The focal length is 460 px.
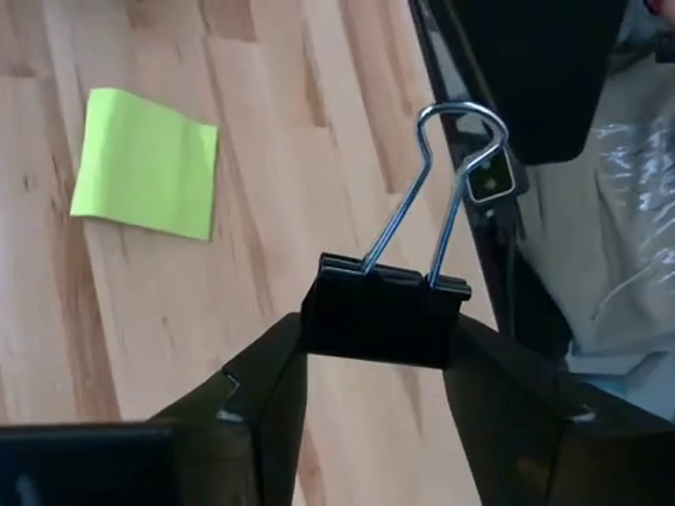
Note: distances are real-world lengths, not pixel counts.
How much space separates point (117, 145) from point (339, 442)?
225 mm

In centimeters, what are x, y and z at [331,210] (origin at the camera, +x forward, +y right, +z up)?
(33.5, -0.5, 3.1)

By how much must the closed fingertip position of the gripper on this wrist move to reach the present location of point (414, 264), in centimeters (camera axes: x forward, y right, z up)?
(26.3, 5.1, 1.0)

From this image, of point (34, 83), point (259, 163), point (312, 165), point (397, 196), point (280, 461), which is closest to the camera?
point (280, 461)

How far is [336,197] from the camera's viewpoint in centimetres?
34.1

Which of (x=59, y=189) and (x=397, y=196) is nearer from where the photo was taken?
(x=59, y=189)

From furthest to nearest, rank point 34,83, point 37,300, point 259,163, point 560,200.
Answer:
point 560,200 > point 259,163 > point 34,83 > point 37,300

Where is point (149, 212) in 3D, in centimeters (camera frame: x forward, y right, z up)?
(25.8, -10.6, 2.3)

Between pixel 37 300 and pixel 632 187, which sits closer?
pixel 37 300

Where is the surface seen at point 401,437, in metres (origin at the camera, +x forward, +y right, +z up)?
(0.326, 0.046, -0.133)

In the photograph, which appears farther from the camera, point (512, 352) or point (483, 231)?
point (483, 231)

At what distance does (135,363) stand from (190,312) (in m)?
0.04

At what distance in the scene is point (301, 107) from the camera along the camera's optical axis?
0.34 metres

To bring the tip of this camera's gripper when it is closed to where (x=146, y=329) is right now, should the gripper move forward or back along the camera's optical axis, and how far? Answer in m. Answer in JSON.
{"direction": "forward", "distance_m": 0.135}

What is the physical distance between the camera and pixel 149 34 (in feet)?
0.93

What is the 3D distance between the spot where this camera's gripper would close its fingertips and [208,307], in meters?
0.18

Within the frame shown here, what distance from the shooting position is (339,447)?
29.5 centimetres

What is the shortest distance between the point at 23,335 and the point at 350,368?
19.1 centimetres

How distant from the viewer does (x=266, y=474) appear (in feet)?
0.20

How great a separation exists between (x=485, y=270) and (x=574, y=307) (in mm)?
363

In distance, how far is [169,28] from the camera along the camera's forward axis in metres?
0.29

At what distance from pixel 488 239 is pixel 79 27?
0.36 m

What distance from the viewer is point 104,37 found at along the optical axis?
26.6 centimetres

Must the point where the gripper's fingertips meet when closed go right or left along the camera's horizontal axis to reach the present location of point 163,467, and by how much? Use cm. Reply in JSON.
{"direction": "left", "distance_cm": 2.5}

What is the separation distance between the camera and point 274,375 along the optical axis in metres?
0.07

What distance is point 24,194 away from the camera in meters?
0.23

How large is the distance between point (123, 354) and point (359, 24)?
0.33 m
